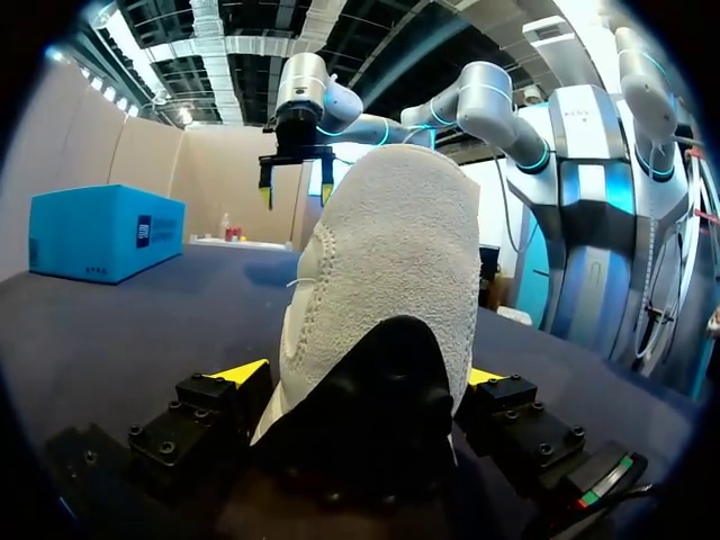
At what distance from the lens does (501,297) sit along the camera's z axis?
2433 millimetres

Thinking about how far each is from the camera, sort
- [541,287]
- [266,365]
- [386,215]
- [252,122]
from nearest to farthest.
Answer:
[386,215] → [266,365] → [541,287] → [252,122]

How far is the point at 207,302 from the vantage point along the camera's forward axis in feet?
0.795

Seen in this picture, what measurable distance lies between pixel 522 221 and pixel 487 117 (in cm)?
236.0

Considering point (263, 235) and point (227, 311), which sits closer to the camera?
point (227, 311)

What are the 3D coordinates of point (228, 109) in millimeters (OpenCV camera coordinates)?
(-2733, -3502, 3567)

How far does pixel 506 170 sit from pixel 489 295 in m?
2.203

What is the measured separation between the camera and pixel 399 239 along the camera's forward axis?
0.064 meters

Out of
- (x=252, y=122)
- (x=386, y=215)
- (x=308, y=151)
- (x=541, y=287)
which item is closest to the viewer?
(x=386, y=215)

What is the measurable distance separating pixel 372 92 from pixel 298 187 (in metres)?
2.963

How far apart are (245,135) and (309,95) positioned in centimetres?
211.7

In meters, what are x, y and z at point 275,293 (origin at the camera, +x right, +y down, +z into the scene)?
(-0.123, 0.026, 0.338)

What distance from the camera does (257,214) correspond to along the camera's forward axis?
80.72 inches

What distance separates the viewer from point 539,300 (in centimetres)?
178.3

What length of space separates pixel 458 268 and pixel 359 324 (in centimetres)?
3.2

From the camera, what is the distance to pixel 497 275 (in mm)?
2473

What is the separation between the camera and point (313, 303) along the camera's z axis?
0.219 ft

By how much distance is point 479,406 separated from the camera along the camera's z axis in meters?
0.070

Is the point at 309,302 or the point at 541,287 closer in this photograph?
the point at 309,302

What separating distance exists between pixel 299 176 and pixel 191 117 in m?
4.255

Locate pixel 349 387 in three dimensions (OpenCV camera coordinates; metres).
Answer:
(-0.002, 0.029, 0.058)

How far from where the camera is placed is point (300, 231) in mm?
2184

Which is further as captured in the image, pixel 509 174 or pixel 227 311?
pixel 509 174
